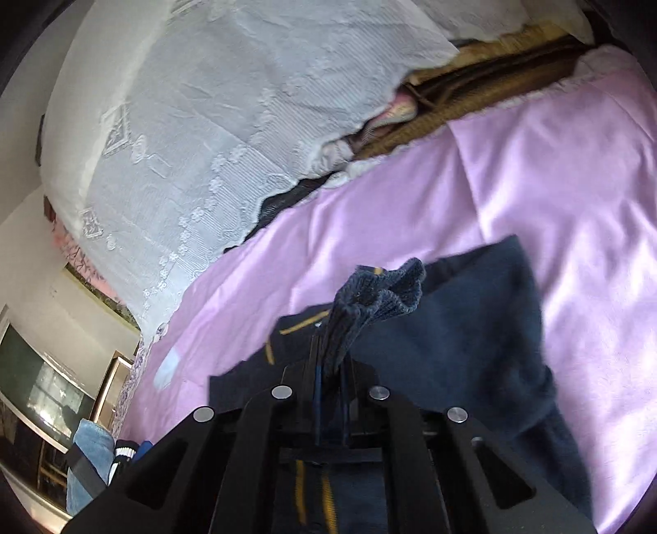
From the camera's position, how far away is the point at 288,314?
1.034ft

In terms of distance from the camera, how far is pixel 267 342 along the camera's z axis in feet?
0.95

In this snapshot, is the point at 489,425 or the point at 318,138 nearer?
the point at 489,425

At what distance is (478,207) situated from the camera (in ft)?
0.63

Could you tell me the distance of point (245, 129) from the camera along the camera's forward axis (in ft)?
1.52

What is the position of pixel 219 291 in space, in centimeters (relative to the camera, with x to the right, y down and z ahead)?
(-23.1, 2.7, 48.6)

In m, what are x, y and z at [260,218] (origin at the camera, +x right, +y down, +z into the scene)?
(-0.185, -0.159, 0.637)

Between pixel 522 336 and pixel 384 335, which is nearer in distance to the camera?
pixel 522 336

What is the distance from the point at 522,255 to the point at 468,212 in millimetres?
74

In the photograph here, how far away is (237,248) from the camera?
0.58m

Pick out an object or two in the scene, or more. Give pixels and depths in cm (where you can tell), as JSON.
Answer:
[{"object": "jacket", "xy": [472, 329], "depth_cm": 14.6}, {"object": "ribbed sleeve cuff", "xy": [382, 288]}, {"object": "woven mat", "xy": [472, 99], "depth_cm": 31.3}]

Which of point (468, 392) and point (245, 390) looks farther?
point (245, 390)

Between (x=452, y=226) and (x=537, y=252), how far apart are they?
0.09 meters

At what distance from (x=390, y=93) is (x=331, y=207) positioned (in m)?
0.25

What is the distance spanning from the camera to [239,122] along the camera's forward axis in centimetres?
45.1

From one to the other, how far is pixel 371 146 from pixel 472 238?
348 millimetres

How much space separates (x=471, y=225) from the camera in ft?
0.64

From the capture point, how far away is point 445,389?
5.13 inches
